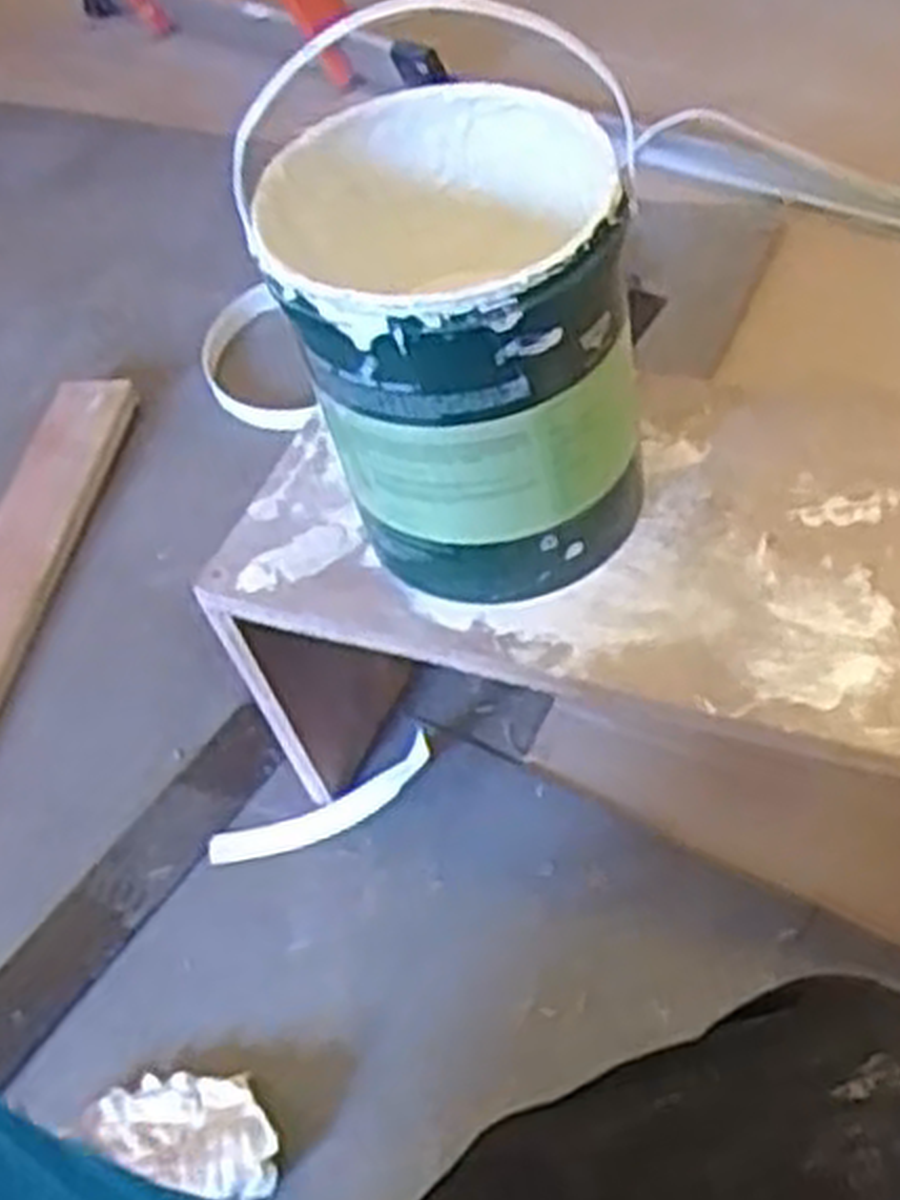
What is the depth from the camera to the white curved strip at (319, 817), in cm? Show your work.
Opposite edges: (214, 865), (432, 750)
True size parallel to the image plane ≈ 16.9 cm
Size in pixels = √((432 − 214)² + (865 − 750)²) = 246 px
Focal length ≈ 1360 px
Distance = focal length × true size / size in pixels = 1360 × 16.9 / 246 = 93.4 cm
